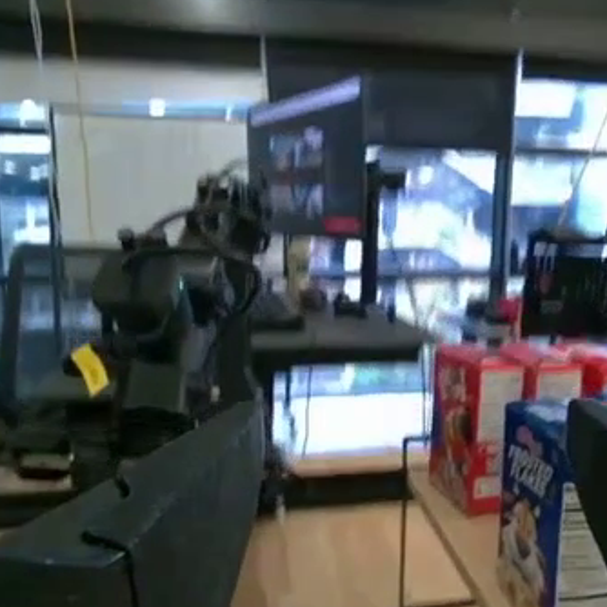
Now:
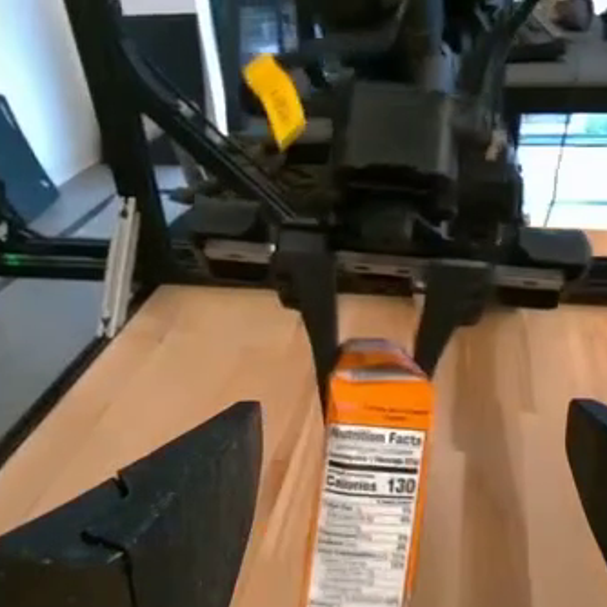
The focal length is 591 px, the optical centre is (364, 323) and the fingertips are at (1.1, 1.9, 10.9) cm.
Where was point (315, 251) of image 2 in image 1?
[103, 457]
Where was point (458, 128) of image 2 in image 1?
[190, 387]
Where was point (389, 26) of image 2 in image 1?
[159, 328]
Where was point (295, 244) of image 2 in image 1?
[89, 453]
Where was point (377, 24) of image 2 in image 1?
[152, 329]
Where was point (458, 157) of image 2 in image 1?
[190, 403]
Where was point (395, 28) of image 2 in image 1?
[162, 329]
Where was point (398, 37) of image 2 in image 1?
[164, 333]
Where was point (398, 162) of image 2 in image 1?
[156, 406]
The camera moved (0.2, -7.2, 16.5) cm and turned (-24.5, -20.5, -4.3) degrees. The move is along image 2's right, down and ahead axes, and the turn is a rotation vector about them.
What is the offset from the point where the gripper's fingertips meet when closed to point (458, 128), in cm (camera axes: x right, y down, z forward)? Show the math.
Match in image 1: (190, 387)
Lens distortion: too large to triangulate
Depth ≈ 22.5 cm
Right of the camera = (x - centre x) * depth / focal length = (458 - 364) * 22.5 / 591 = 3.6 cm
Down from the camera = (y - centre y) * depth / focal length = (128 - 323) * 22.5 / 591 = -7.4 cm
From the fingertips = (right, down, depth) - fingertips = (3.6, -7.4, 22.5) - (1.1, 1.9, 10.9) = (2.5, -9.3, 11.6) cm
If I closed now, would that point be between the fingertips? no
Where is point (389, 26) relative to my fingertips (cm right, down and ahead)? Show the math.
Match in image 1: (159, 328)
Lens distortion: too large to triangulate
Depth ≈ 24.5 cm
Right of the camera = (x - centre x) * depth / focal length = (389 - 364) * 24.5 / 591 = 1.0 cm
Down from the camera = (y - centre y) * depth / focal length = (26 - 323) * 24.5 / 591 = -12.3 cm
From the fingertips = (right, down, depth) - fingertips = (1.0, -12.3, 24.5) - (1.1, 1.9, 10.9) = (-0.1, -14.2, 13.6) cm
If I closed now, would that point be between the fingertips? no
